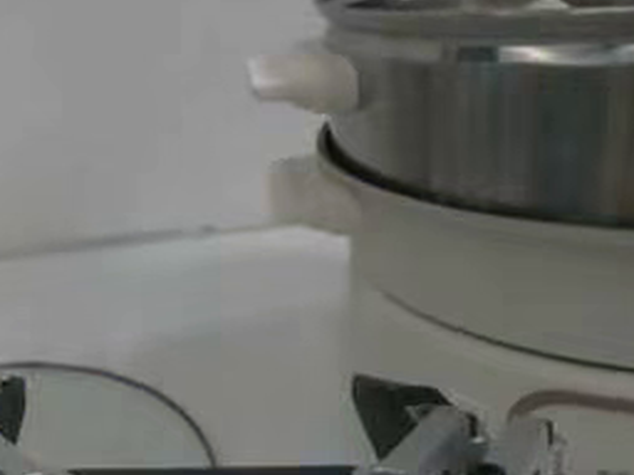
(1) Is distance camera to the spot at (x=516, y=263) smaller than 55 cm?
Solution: Yep.
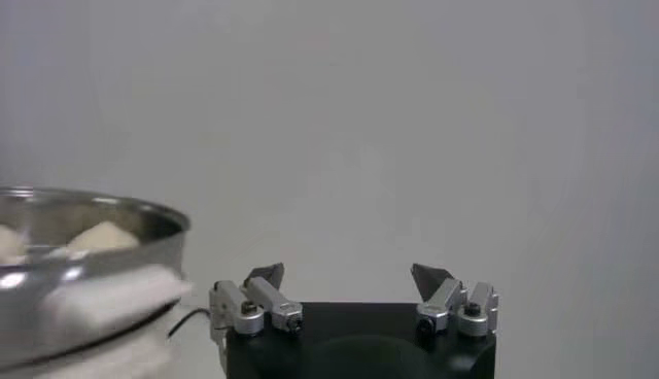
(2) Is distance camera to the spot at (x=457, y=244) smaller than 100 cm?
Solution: Yep.
